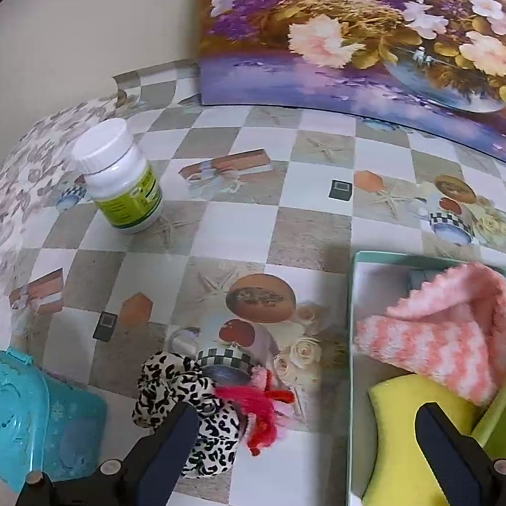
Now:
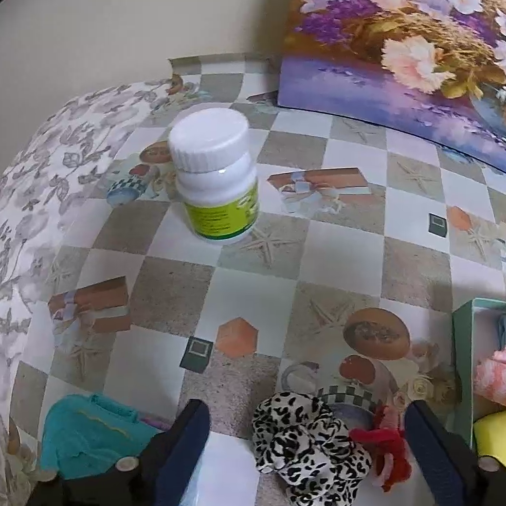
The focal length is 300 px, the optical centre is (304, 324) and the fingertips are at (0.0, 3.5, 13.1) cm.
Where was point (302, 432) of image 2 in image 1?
[161, 383]
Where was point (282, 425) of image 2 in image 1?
[150, 379]
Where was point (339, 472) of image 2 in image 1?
[199, 427]
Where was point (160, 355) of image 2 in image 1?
[80, 329]
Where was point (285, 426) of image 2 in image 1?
[152, 380]
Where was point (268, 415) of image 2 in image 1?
[146, 373]
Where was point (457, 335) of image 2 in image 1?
[350, 294]
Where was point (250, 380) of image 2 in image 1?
[142, 346]
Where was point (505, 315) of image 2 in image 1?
[411, 270]
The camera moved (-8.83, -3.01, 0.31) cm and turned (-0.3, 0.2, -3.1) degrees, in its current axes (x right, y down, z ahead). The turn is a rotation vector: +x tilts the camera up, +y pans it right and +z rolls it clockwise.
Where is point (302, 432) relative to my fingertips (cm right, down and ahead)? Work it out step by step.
Same point in image 1: (161, 383)
Lens distortion: too large to triangulate
Depth by eye ~ 16.2 cm
Right of the camera ~ -0.1 cm
Down from the camera ~ 6.1 cm
Offset = (right, down, depth) - fingertips = (-0.1, 6.1, 16.2) - (0.0, 3.5, 13.1) = (-0.1, 2.6, 3.1) cm
If I closed now, would that point be between the fingertips? no
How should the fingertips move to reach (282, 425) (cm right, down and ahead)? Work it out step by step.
Same point in image 1: (150, 379)
Lens distortion: too large to triangulate
Depth by eye ~ 17.2 cm
Right of the camera ~ -1.3 cm
Down from the camera ~ 6.1 cm
Offset = (right, down, depth) - fingertips = (-1.3, 6.1, 17.2) - (0.0, 3.5, 13.1) = (-1.3, 2.6, 4.1) cm
If I closed now, would that point be between the fingertips? no
